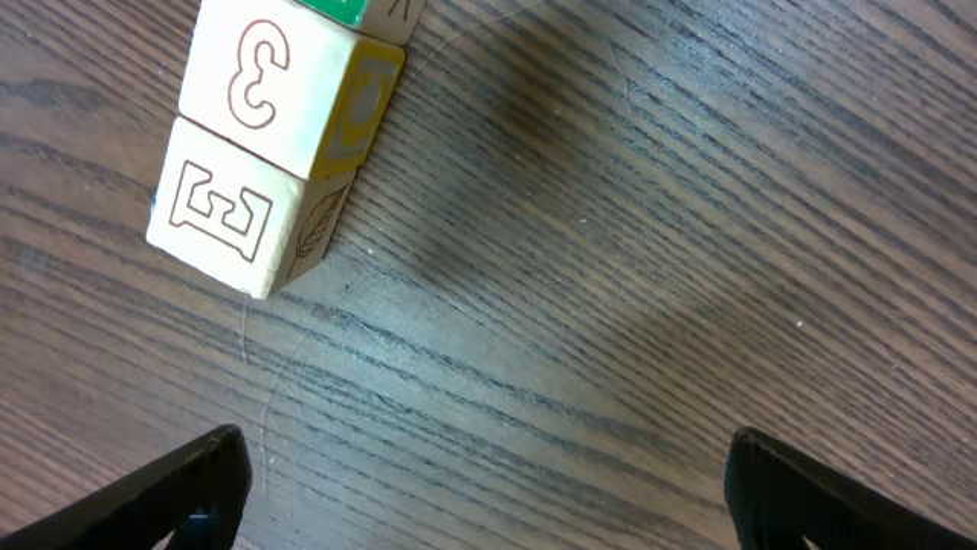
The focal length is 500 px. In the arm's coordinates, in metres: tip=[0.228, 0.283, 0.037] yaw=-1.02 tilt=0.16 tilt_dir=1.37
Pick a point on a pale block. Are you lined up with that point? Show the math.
Pale block: at (394, 22)
Going straight down, the gripper lands at: (503, 348)
Gap right in the picture ≈ -0.023 m
Gap up in the picture ≈ 0.080 m
Picture right, in the arm's axes = (cos(yaw), sin(yaw)) = (cos(-1.02), sin(-1.02)) = (0.523, -0.852)
Picture up, in the arm's axes = (-sin(yaw), cos(yaw)) = (0.852, 0.523)
Move = gap right · picture right + gap up · picture up = -0.023 · (0.523, -0.852) + 0.080 · (0.852, 0.523) = (0.056, 0.061) m
Target = tip + move = (0.228, 0.283) + (0.056, 0.061) = (0.284, 0.344) m
Length of the move = √(0.056² + 0.061²) = 0.083 m
Lined up (within 0.02 m)? 0.083 ≥ 0.02, so no
